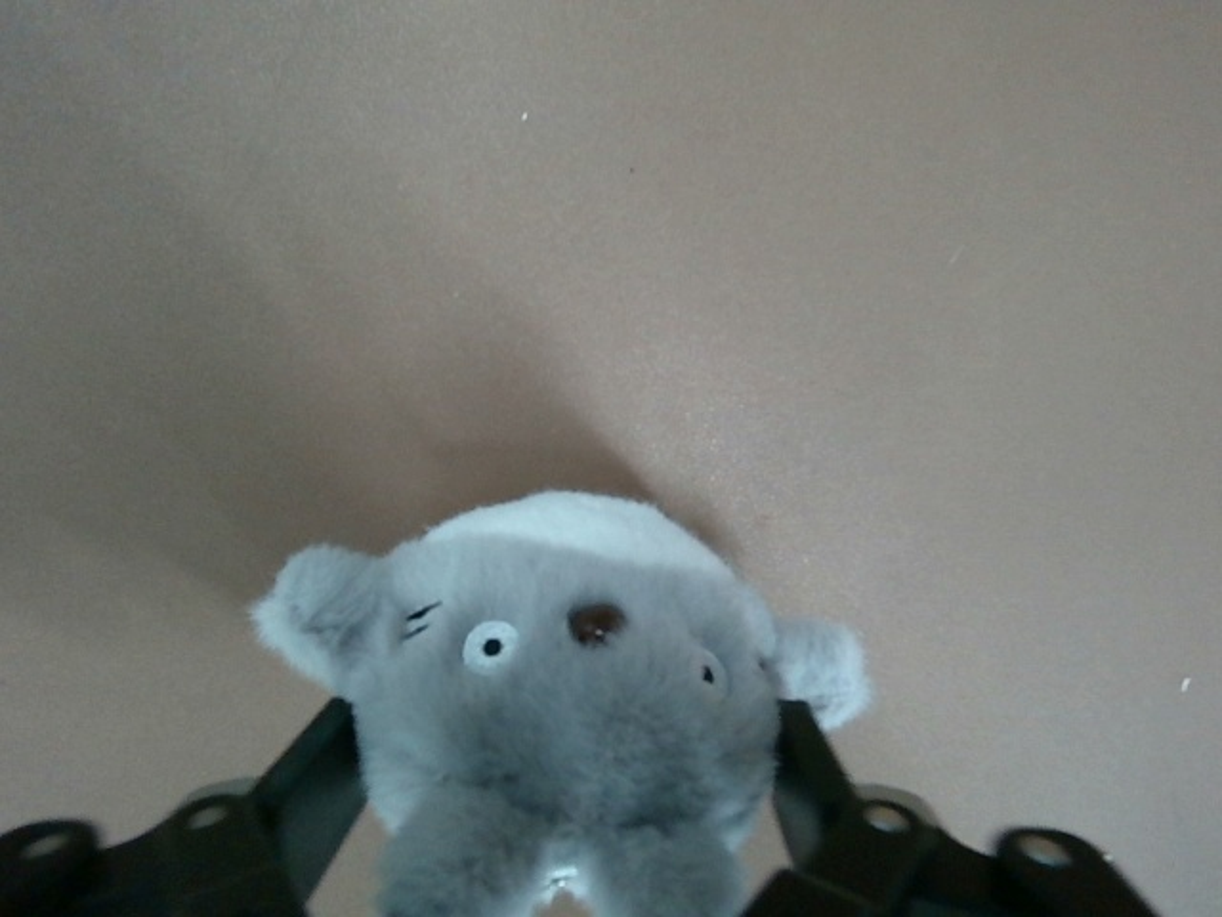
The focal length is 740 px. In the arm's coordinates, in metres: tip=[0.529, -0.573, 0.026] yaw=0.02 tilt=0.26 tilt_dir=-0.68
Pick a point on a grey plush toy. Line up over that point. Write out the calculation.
Grey plush toy: pixel (573, 707)
Spot straight below the gripper: (554, 678)
Offset right in the picture: about -0.004 m
Offset up in the picture: about 0.035 m, after correcting for the viewing angle (in raw pixels, the point is below the landing spot)
Picture right, in the arm's axes = (cos(yaw), sin(yaw)) = (cos(0.02), sin(0.02)) = (1.000, 0.020)
Picture up, in the arm's axes = (-sin(yaw), cos(yaw)) = (-0.020, 1.000)
Move = offset right * picture right + offset up * picture up = -0.004 * (1.000, 0.020) + 0.035 * (-0.020, 1.000) = (-0.005, 0.035) m
New position = tip + move = (0.529, -0.573) + (-0.005, 0.035) = (0.524, -0.538) m
Length of the move = sqrt((-0.005)^2 + 0.035^2) = 0.035 m
Lined up before the move (within 0.02 m)? 0.035 >= 0.02, so no
